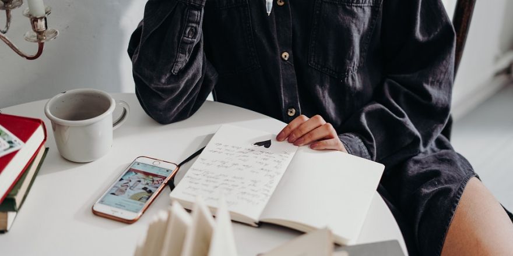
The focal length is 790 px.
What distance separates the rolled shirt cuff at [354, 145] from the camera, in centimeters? 127.0 centimeters.
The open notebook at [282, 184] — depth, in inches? 41.8 inches.
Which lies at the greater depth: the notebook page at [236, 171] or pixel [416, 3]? Pixel [416, 3].
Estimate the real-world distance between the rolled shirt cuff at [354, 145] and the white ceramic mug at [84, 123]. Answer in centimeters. 44.2 centimeters.
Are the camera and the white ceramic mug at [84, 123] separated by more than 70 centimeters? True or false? True.
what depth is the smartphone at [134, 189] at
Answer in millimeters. 1065 millimeters.
